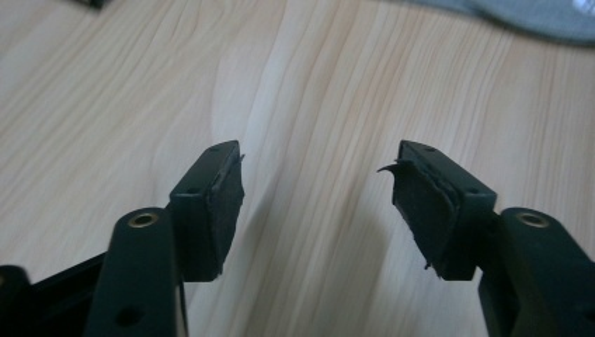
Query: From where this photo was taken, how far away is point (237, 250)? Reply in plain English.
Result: Its depth is about 0.110 metres.
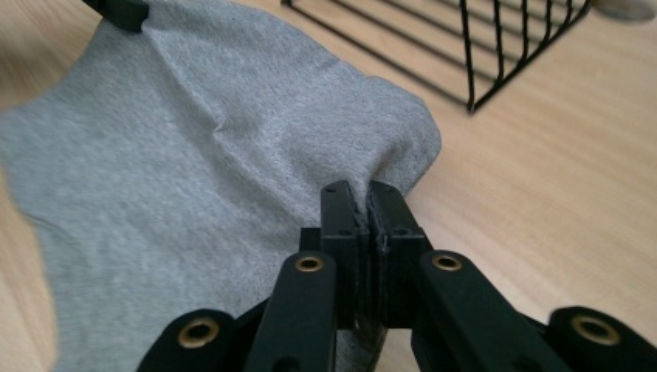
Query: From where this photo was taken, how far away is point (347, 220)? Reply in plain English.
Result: Its depth is about 0.085 metres.
